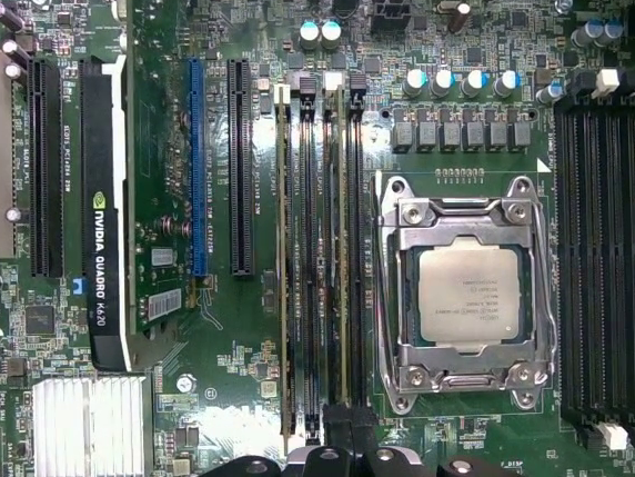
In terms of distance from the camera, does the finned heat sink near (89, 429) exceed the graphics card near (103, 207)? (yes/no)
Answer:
Yes
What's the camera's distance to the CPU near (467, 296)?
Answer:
18.6 cm
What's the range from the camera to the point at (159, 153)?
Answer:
14.1 cm
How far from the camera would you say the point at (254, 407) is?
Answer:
18.7 cm
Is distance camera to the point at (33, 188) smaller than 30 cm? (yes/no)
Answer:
Yes
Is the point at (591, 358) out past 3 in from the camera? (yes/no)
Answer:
Yes
